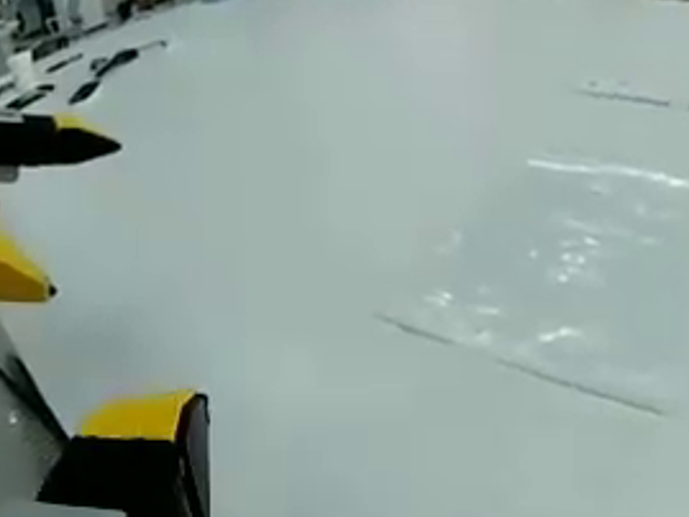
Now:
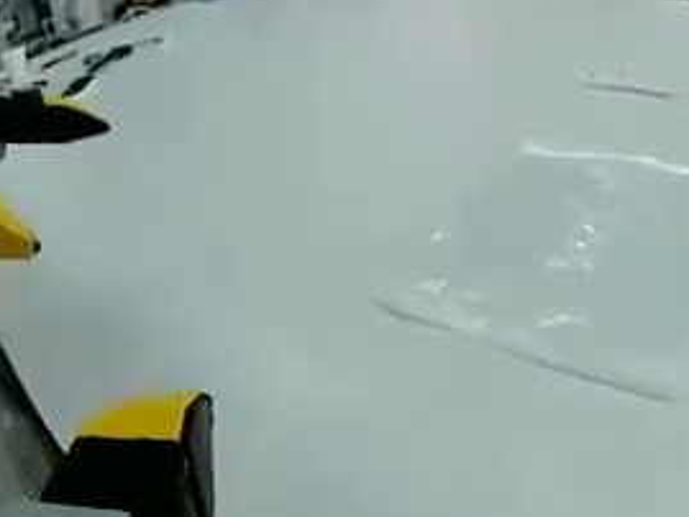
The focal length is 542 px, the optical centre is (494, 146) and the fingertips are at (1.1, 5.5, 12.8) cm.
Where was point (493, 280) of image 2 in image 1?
[496, 294]
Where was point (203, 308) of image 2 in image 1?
[211, 320]
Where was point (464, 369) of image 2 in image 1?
[468, 382]
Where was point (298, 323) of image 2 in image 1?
[303, 335]
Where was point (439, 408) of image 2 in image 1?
[443, 419]
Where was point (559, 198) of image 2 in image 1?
[560, 210]
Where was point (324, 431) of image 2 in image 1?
[328, 439]
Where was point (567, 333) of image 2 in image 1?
[568, 347]
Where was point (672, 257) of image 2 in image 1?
[670, 270]
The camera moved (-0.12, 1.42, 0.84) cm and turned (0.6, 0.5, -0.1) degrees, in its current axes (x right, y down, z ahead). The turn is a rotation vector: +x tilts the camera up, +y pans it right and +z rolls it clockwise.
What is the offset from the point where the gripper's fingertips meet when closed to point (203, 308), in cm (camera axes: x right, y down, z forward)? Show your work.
Same point in image 1: (211, 320)
Lens distortion: too large to triangulate
Depth ≈ 28.0 cm
Right of the camera ≈ -17.3 cm
Down from the camera ≈ 9.7 cm
From the fingertips = (right, down, depth) - fingertips = (-17.3, 9.7, 28.0) - (1.1, 5.5, 12.8) = (-18.4, 4.2, 15.2) cm
Is that point where the fingertips would close? no
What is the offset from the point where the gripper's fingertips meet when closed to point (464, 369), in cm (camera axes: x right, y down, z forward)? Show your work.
Same point in image 1: (468, 382)
Lens distortion: too large to triangulate
Depth ≈ 24.4 cm
Right of the camera ≈ -1.4 cm
Down from the camera ≈ 10.7 cm
From the fingertips = (right, down, depth) - fingertips = (-1.4, 10.7, 24.4) - (1.1, 5.5, 12.8) = (-2.5, 5.2, 11.6) cm
Is that point where the fingertips would close? no
